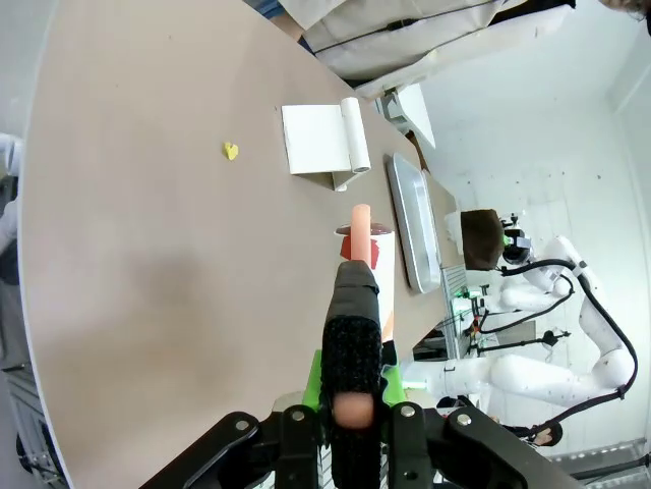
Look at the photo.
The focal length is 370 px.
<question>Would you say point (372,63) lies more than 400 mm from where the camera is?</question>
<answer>Yes</answer>
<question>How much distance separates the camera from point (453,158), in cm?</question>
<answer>379.0 cm</answer>
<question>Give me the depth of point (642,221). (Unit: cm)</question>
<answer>273.3 cm</answer>
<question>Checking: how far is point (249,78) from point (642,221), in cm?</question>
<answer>402.7 cm</answer>
